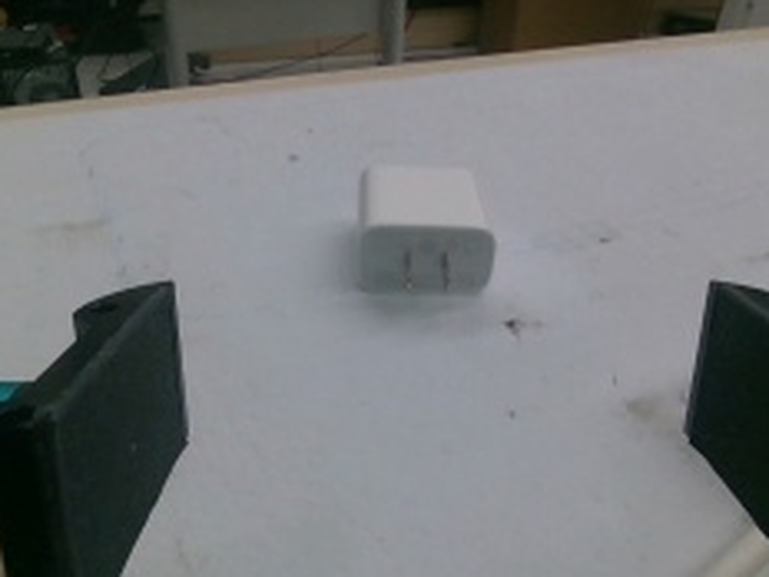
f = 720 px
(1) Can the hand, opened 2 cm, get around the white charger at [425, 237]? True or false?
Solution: false
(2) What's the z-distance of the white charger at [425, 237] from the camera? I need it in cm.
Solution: Estimated at 24.0 cm.
